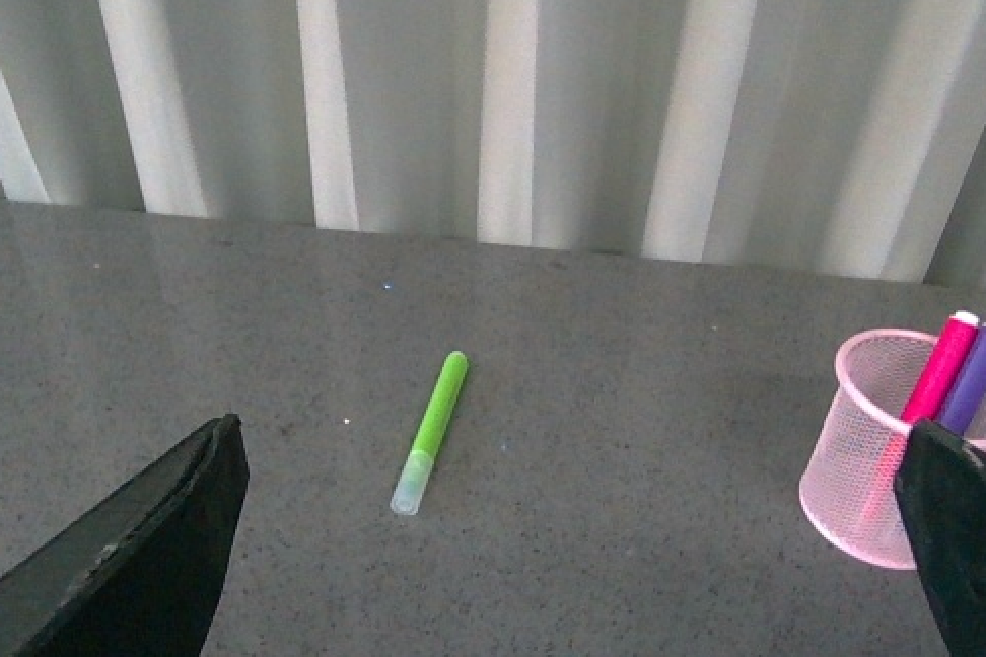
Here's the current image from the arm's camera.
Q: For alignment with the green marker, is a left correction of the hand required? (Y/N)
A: Y.
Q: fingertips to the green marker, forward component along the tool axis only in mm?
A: 303 millimetres.
